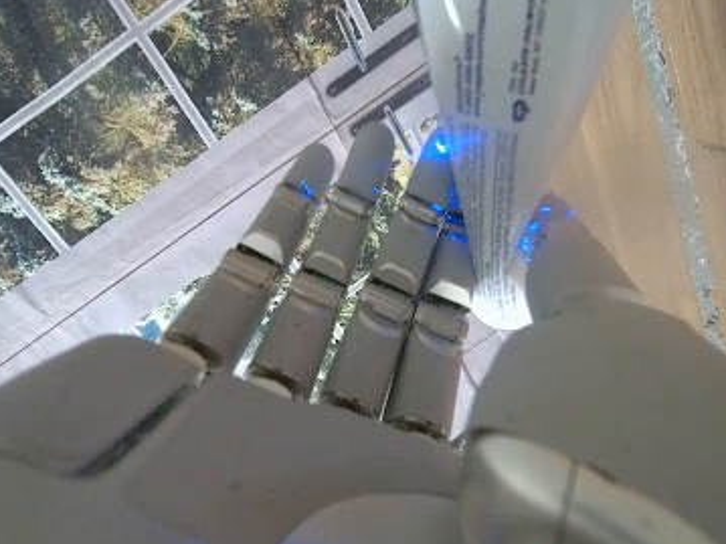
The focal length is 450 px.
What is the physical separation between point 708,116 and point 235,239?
44.5 cm

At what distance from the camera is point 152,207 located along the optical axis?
51.6 cm

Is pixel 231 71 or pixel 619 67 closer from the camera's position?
pixel 619 67

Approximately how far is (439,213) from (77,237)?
0.51 metres

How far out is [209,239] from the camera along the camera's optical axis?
0.53m

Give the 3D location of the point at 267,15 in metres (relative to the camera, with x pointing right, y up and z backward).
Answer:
(-0.095, 0.240, -0.481)

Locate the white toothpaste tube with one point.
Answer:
[512, 59]

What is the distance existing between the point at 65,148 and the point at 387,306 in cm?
50.0

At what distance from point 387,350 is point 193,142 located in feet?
1.49

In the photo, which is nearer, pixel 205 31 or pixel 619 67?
pixel 619 67

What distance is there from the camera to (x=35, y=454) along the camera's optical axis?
57 mm

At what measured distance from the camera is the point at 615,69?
0.31 metres

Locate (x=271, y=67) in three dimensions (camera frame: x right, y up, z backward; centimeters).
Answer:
(-9.4, 19.7, -49.4)

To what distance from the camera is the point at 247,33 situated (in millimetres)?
482

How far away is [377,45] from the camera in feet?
1.64

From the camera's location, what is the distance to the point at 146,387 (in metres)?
0.07

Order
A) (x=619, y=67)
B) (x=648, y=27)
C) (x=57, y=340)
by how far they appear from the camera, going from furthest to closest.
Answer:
(x=57, y=340)
(x=619, y=67)
(x=648, y=27)

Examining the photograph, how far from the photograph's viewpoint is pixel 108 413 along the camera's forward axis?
0.06 m
